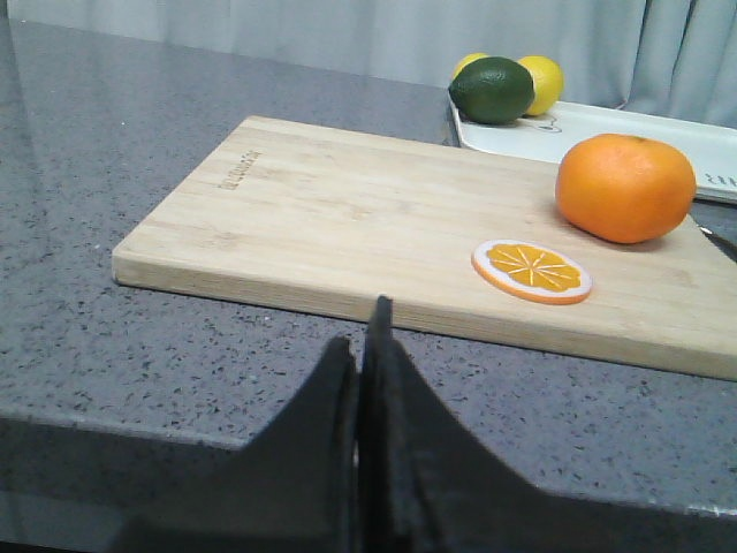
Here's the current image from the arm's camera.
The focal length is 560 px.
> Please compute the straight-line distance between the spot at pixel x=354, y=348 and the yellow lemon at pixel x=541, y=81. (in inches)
19
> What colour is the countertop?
Speckled dark grey
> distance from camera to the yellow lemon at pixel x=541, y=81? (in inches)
24
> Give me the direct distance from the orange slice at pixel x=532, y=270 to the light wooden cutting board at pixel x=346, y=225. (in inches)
4
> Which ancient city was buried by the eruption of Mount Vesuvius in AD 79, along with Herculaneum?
Pompeii
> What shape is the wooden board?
Rectangular
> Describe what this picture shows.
A wooden board holding a whole orange fruit and a citrus slice sits on a speckled counter, with a white tray carrying green and yellow produce behind it and a dark gripper in the foreground.
